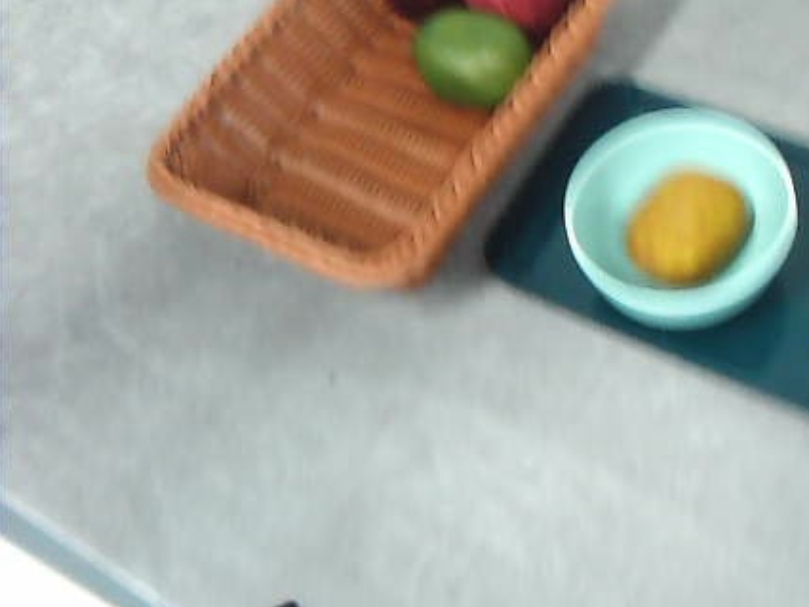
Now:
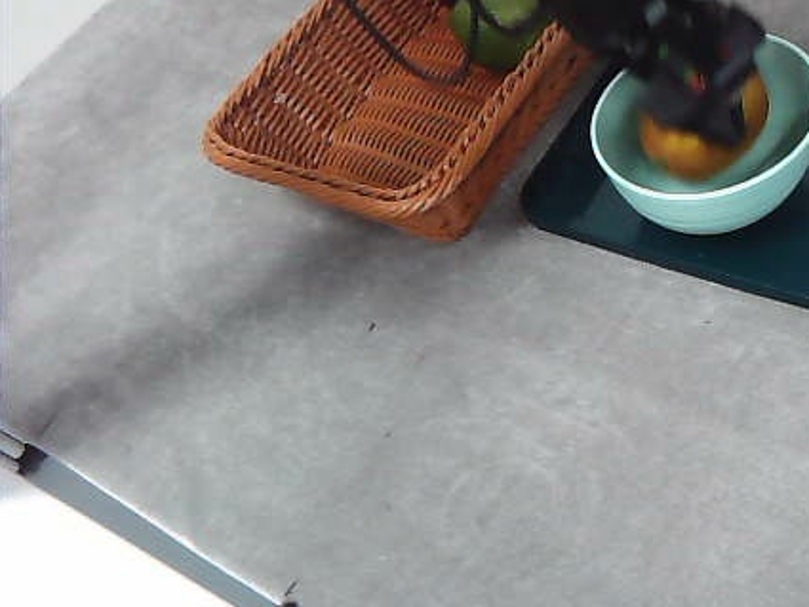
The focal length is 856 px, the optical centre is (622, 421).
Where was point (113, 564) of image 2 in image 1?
out of view
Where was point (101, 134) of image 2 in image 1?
[20, 118]
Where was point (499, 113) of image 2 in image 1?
[471, 183]
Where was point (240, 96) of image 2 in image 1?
[186, 120]
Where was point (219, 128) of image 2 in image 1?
[164, 157]
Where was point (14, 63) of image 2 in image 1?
out of view
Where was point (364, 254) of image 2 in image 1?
[322, 294]
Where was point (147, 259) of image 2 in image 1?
[83, 277]
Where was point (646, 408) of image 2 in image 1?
[609, 487]
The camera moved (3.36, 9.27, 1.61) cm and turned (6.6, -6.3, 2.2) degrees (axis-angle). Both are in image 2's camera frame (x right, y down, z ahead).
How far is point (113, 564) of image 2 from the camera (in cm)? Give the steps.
Same point in image 1: out of view, so can't triangulate
Depth ≈ 45.7 cm
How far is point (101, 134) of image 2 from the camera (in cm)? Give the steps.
Same point in image 1: (20, 118)
Lens distortion: small
Corrected for the turn = (20, 118) rotated by (-6.6, 6.3, -2.2) degrees = (158, 260)
Disparity in y = 260 - 134 = 126 px
Pixels from centre = 260 - 421 = -161 px
Depth = (focal length · move down - pixels from centre · move ahead) / disparity = (856 · 9.27 - (-161) · 1.61) / 126 = (7935.12 - (-259.21)) / 126 = 8194.33 / 126 = 65.0 cm
